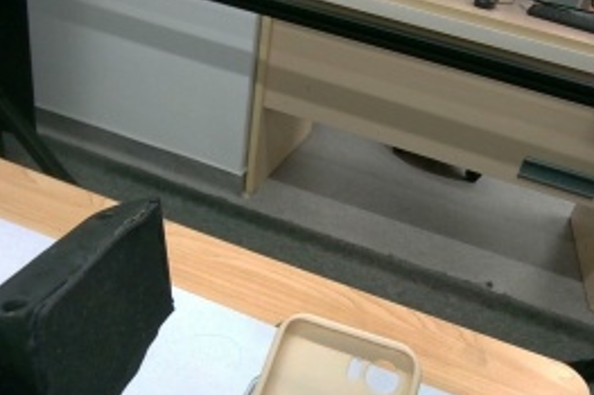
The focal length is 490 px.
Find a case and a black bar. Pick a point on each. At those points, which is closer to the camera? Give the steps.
Case: at (333, 393), depth ≈ 26.2 cm
Black bar: at (376, 25), depth ≈ 98.4 cm
Depths: 26.2 < 98.4
Closer to the camera: case
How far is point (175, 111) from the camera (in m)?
1.59
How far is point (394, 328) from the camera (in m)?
0.45
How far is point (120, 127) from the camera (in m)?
1.69
